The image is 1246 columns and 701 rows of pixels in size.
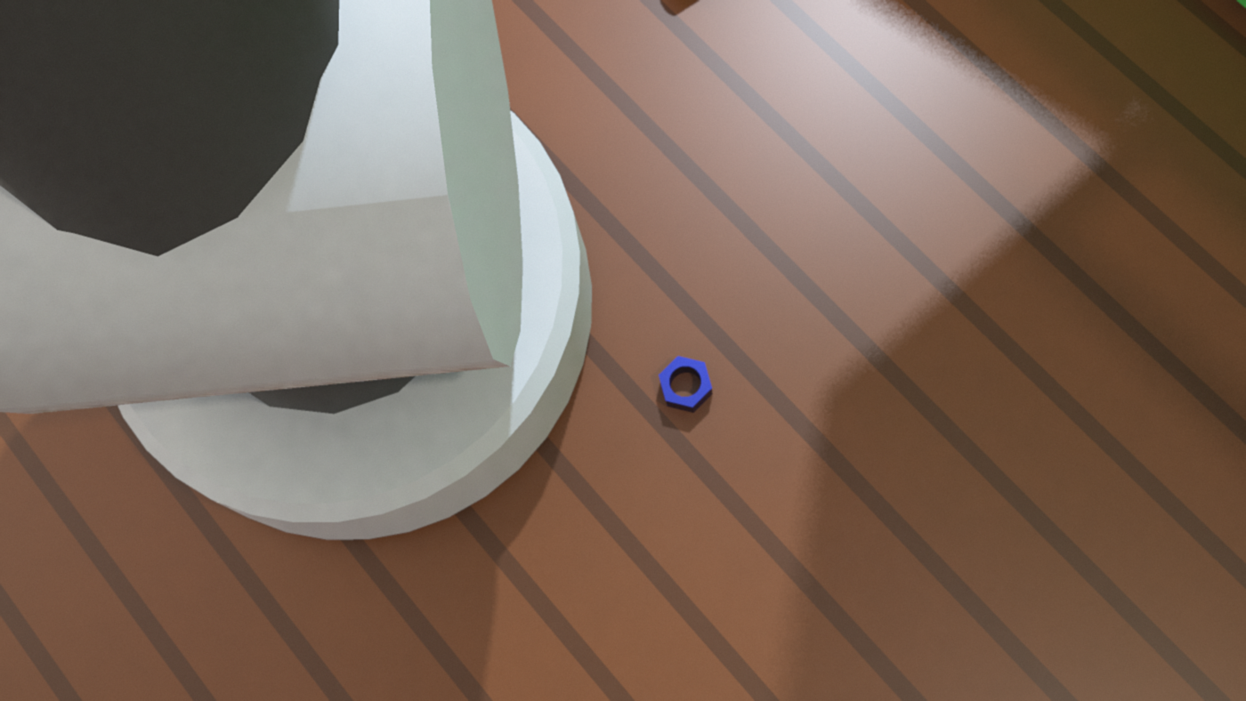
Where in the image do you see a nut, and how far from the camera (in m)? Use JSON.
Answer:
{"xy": [677, 369], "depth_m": 0.373}

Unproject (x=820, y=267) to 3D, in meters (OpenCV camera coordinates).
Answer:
(0.055, -0.023, 0.383)

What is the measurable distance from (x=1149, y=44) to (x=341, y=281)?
0.842ft

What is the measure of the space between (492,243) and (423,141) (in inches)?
1.93

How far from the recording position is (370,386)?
337 millimetres

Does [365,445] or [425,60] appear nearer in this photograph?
[425,60]

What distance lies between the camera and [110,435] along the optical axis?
0.389m

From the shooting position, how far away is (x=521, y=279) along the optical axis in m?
0.326

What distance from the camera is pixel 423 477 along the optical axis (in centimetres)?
34.0

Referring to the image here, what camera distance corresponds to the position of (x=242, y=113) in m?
0.227

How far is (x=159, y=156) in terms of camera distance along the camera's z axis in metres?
0.224

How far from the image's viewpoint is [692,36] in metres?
0.408

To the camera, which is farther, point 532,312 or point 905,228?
point 905,228

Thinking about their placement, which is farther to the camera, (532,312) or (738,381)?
(738,381)

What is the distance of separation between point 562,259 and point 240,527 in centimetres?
11.7

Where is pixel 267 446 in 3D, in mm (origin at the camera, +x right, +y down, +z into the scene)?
(-89, 24, 346)

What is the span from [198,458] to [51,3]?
0.178 meters

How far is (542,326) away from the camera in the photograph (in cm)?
34.9
